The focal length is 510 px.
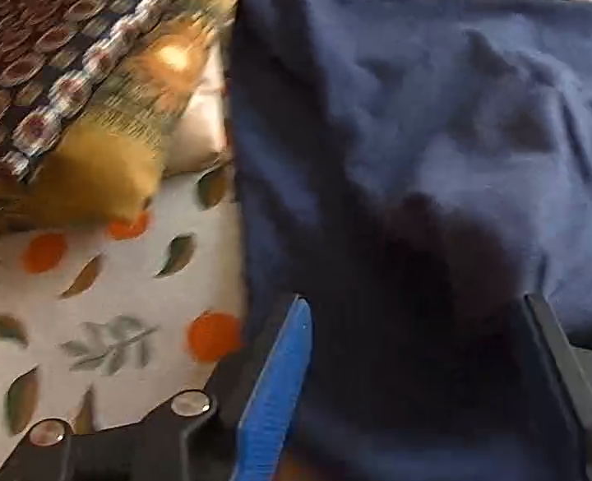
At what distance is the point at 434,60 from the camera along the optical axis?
9.82 inches

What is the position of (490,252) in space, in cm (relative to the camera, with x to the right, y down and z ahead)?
(5.4, 0.4, 13.5)

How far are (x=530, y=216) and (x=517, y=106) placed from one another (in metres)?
0.12

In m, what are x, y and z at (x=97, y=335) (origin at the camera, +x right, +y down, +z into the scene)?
(-0.072, 0.035, 0.171)

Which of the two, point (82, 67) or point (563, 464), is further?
point (82, 67)

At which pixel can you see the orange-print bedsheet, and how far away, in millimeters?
(96, 348), 168 millimeters

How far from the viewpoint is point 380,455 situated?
0.13m

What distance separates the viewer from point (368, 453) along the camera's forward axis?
0.14m

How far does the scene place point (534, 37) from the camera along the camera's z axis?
0.28m

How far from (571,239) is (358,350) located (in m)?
0.10

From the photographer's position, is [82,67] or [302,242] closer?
[82,67]

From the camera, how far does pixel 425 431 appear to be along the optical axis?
137 millimetres

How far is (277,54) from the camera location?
0.26 meters

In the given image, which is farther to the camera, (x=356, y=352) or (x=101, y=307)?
(x=101, y=307)

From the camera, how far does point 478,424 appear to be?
137 millimetres

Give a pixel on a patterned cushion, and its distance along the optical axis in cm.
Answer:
(37, 1), 19.7 cm

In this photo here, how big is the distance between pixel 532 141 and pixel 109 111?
18.0cm

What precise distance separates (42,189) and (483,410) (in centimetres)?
16.3

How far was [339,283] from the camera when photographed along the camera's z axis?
6.96 inches
